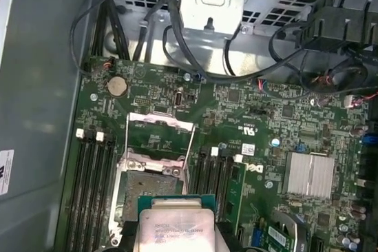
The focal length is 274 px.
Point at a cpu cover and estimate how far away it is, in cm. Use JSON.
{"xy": [158, 120], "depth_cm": 28.5}
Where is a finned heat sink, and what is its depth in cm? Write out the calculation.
Pixel: (312, 175)
Edges: (285, 172), (332, 178)
Size in pixels = √((332 - 285)² + (178 - 172)²) = 47 px
Real size ≈ 4.7 cm
Depth = focal length × real size / size in pixels = 274 × 4.7 / 47 = 27.4 cm
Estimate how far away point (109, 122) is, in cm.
28.8
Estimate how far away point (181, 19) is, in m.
0.21
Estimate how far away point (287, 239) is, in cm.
21.7
